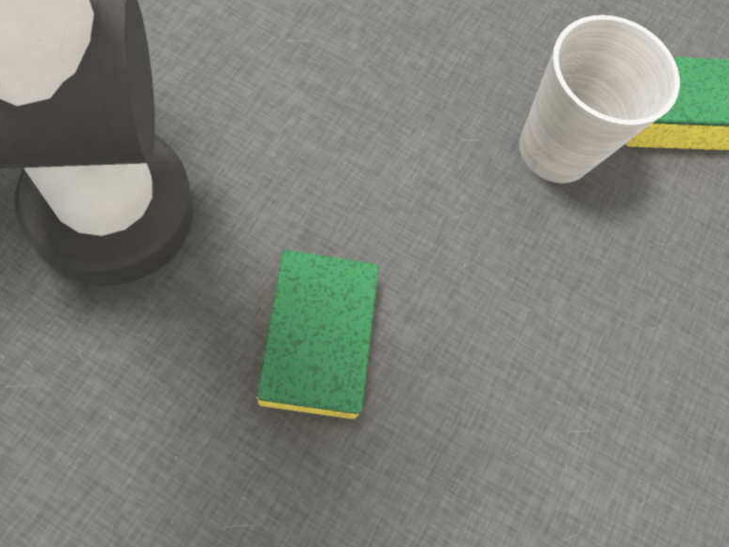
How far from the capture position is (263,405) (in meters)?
0.43

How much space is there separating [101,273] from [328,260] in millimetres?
146

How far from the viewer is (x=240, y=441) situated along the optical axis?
42.5 centimetres

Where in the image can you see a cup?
(605,83)

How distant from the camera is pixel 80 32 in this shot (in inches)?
11.13

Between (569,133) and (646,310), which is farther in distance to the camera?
(646,310)

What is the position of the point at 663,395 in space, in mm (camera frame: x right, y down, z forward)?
(212, 86, 473)

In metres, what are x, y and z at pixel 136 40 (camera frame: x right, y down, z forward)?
(-0.112, -0.114, 0.326)

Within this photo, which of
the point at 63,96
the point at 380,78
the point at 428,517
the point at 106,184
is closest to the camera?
the point at 63,96

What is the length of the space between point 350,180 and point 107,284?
18.8 cm

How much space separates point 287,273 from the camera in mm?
442

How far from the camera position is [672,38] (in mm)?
593

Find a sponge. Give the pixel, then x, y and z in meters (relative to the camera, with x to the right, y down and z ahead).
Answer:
(319,335), at (-0.029, 0.040, 0.430)

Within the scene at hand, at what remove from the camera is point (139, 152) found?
1.056 ft

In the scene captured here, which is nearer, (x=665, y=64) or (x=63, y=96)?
(x=63, y=96)

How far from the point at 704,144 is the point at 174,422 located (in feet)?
1.51

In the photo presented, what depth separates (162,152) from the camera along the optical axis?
0.45 m

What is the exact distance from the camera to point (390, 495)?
1.395 feet

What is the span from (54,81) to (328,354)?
0.732 feet
